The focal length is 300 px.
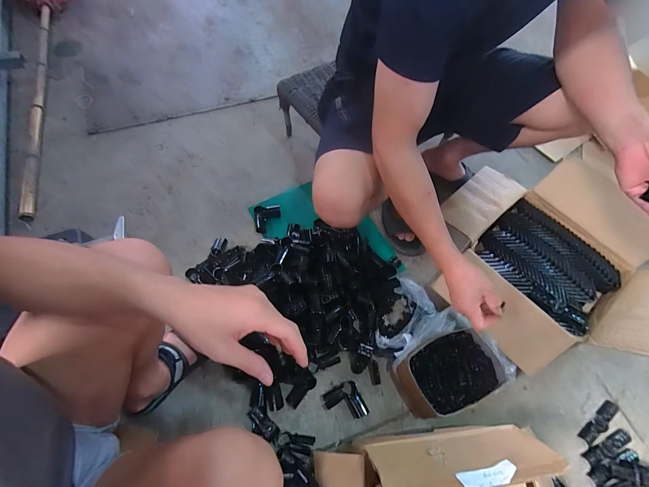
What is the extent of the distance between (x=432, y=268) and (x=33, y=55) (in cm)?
156.6

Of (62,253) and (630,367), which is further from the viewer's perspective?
(630,367)

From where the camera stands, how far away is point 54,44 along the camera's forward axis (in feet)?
3.99

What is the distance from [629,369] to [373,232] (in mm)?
737

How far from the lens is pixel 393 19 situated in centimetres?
56.6

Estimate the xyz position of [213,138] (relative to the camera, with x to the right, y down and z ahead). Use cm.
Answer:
(-38.6, -36.9, 106.5)

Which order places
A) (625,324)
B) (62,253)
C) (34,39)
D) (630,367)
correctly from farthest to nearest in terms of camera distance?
1. (34,39)
2. (630,367)
3. (625,324)
4. (62,253)

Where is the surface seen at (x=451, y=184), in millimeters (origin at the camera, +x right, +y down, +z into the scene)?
(383, -178, 921)

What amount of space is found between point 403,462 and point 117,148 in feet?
3.83

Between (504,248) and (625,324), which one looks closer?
(625,324)

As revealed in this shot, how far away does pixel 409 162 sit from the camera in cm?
53.9

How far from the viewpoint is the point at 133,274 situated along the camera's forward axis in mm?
332

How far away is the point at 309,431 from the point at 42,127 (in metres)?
1.20

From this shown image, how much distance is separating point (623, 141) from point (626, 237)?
374mm

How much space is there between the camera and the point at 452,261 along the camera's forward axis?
0.56 meters

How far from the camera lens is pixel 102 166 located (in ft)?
3.19

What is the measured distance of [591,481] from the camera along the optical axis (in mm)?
662

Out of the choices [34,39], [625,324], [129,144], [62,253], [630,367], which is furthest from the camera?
[34,39]

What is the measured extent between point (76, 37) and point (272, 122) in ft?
2.92

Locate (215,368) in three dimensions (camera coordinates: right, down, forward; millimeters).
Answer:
(-254, 291, 710)

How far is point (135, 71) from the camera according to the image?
116.2cm

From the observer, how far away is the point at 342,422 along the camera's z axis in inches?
27.52

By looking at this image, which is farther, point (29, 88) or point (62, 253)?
point (29, 88)
